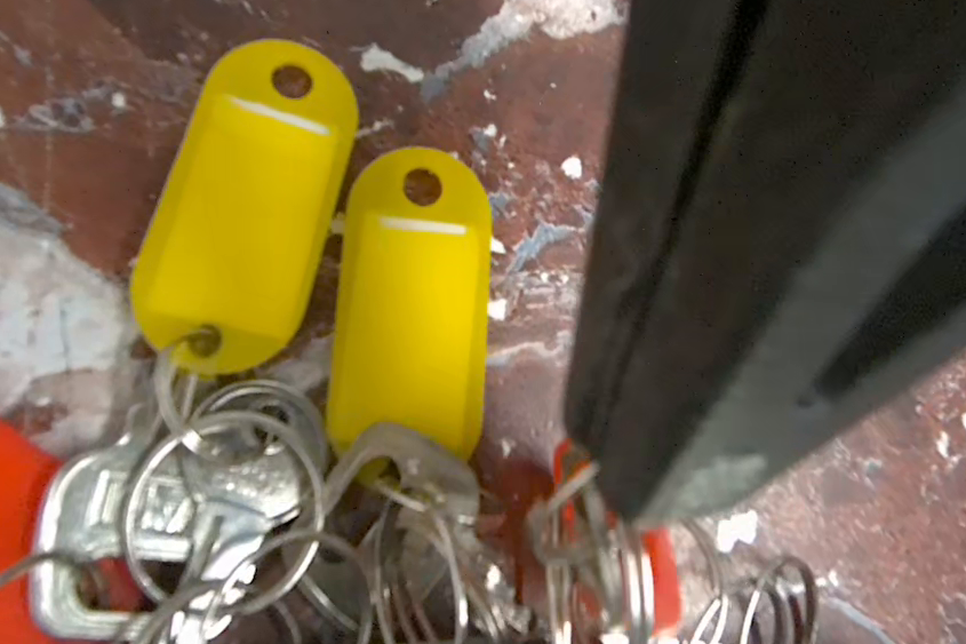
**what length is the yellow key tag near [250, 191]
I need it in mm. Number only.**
47

